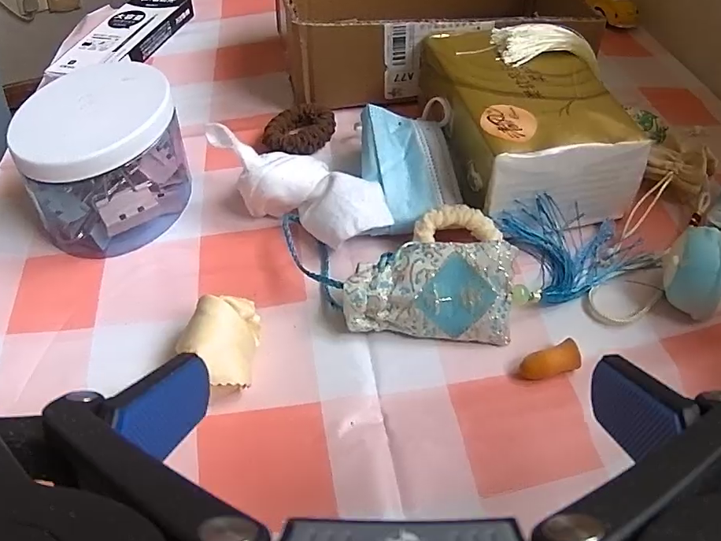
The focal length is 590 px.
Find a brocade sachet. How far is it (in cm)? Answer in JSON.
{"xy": [435, 294], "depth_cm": 25.7}
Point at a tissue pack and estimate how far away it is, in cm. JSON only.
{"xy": [534, 133], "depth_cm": 28.9}
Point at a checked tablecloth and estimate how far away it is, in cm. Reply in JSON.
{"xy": [266, 448], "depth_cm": 22.5}
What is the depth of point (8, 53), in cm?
122.9
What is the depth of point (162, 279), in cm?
29.1
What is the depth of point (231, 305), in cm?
24.8
